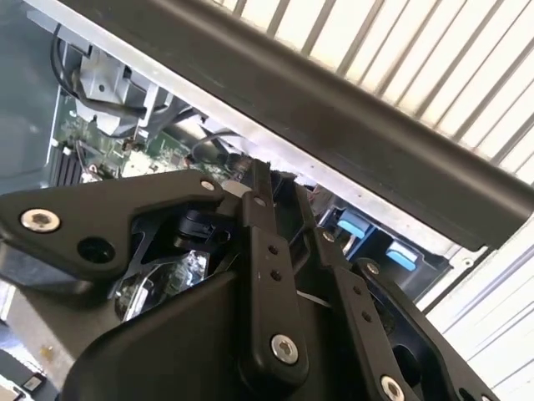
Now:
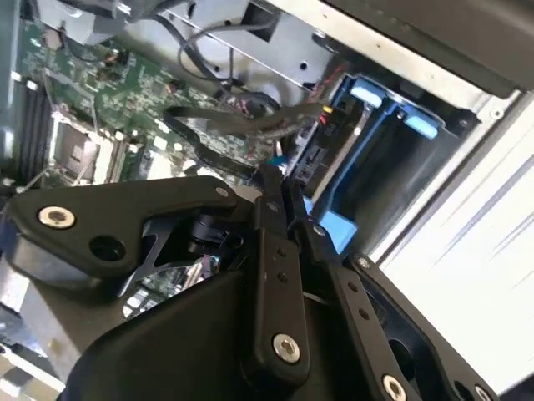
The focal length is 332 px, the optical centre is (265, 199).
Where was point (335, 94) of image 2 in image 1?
[325, 220]
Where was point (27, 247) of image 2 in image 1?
moved
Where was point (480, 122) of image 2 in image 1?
[452, 267]
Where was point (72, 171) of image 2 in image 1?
hidden
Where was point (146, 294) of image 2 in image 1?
hidden
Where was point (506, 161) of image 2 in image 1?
[508, 249]
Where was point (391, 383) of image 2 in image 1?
on the gripper
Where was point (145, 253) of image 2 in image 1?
on the gripper
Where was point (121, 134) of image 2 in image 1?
hidden
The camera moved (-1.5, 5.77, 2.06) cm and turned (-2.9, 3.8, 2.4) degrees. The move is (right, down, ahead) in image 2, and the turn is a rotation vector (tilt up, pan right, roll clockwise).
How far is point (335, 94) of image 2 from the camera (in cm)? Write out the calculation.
Match in image 1: (325, 220)
Lens distortion: small
Corrected for the turn = (325, 220) rotated by (2.9, -3.8, -2.4) degrees = (303, 201)
Parallax in y = 201 − 94 = 107 px
Pixels from centre = 201 − 199 = 2 px
Depth = (focal length × move down − pixels from centre × move ahead) ÷ parallax = (332 × 5.77 − 2 × 2.06) ÷ 107 = (1915.64 − 4.12) ÷ 107 = 1911.52 ÷ 107 = 17.9 cm
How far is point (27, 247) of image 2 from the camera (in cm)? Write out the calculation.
Match in image 1: it moved, so can't triangulate
Depth by eye ≈ 6.3 cm
